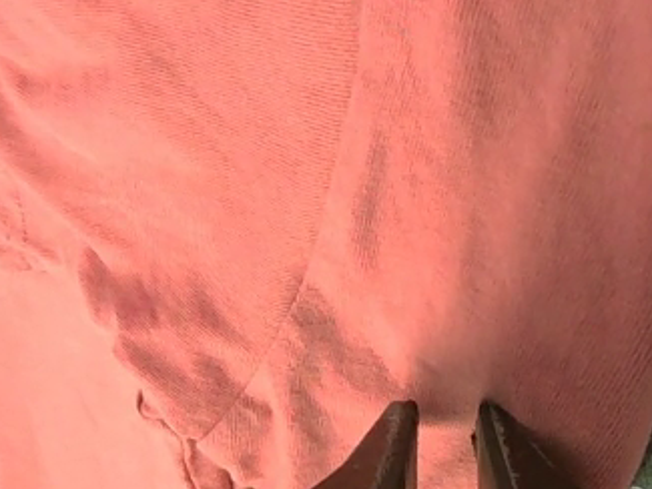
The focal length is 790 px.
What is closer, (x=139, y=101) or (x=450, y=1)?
(x=450, y=1)

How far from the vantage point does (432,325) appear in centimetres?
13.6

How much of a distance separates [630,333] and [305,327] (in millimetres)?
67

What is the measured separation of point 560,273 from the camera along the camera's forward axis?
0.379 ft

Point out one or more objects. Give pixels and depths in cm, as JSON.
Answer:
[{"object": "coral-red cloth", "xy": [506, 89], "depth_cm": 11.0}]

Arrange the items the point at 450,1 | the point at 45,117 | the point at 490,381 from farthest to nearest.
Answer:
the point at 45,117
the point at 490,381
the point at 450,1

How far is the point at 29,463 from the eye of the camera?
0.30m

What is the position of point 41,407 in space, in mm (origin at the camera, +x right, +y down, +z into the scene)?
(-93, 54, 271)

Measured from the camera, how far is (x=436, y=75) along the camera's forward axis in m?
0.12

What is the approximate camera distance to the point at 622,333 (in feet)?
0.37

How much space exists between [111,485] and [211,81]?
163 millimetres

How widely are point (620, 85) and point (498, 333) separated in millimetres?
46

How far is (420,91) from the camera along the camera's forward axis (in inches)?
4.69

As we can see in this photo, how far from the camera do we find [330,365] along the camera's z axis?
6.19 inches

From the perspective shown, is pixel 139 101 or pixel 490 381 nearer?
pixel 490 381

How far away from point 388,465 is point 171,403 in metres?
0.10

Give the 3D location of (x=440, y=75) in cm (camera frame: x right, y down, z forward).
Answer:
(1.7, -2.4, 11.5)

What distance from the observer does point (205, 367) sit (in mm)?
182
